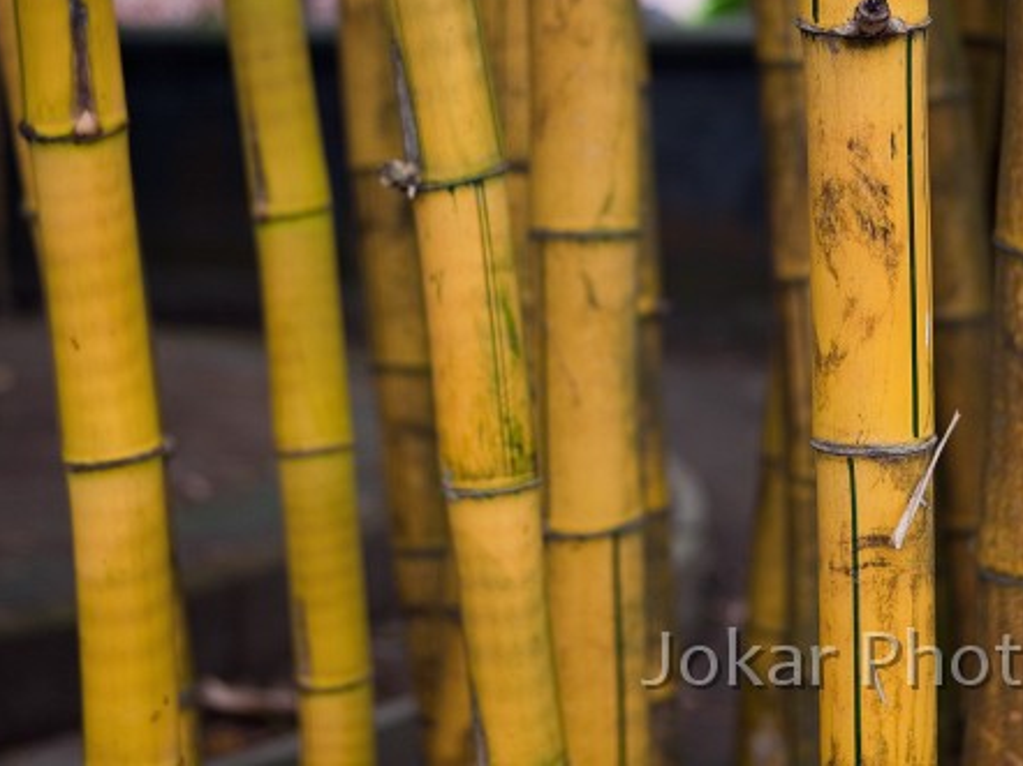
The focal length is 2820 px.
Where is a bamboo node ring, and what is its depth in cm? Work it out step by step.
Location: (873, 447)
Edge pixels: (811, 447), (936, 445)
Span in the image = √((936 - 811)² + (447 - 445)²) = 125 px
True span ≈ 7.5 cm
Distance from the camera = focal length · true span / span in the image = 2820 · 7.5 / 125 = 169.2 cm
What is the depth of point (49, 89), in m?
1.845
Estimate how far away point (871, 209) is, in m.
1.665
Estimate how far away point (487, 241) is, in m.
1.794
